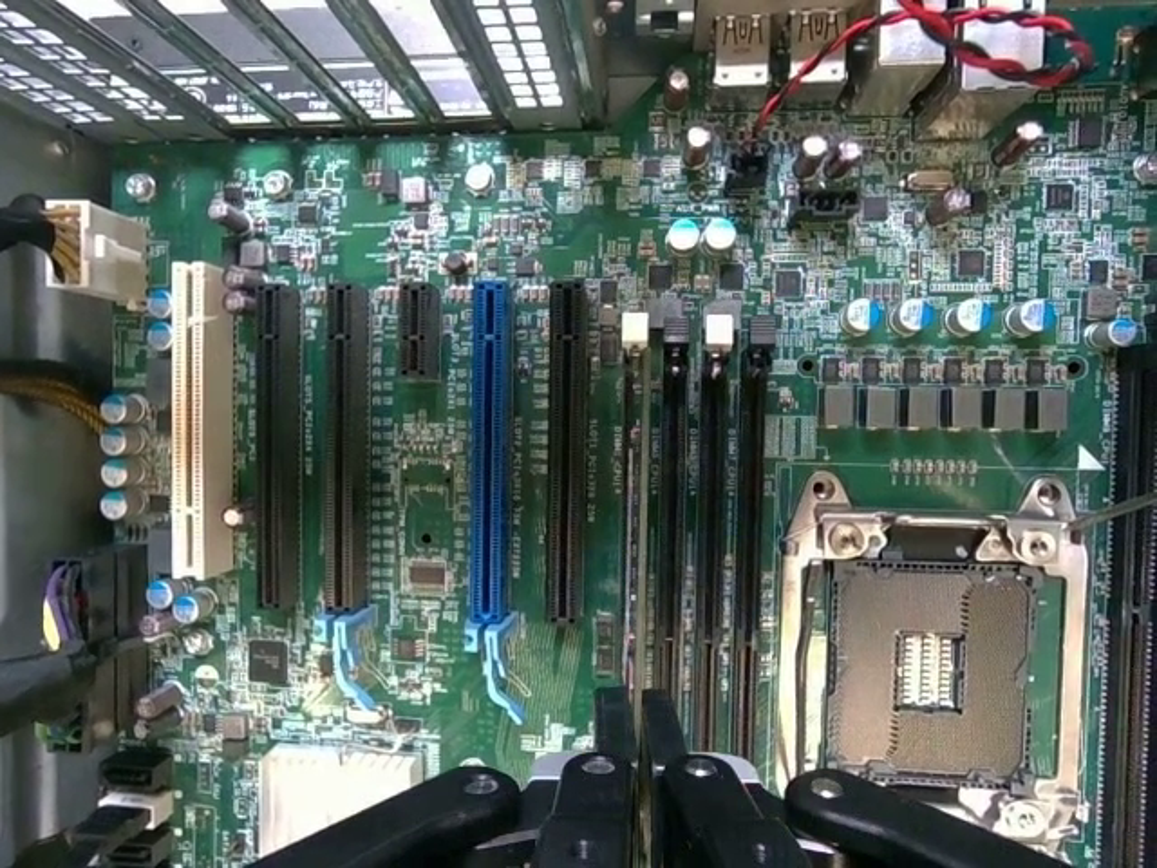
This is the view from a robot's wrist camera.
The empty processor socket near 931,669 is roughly five centimetres across.
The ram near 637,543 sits nineteen centimetres from the camera.
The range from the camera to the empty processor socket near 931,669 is nineteen centimetres.
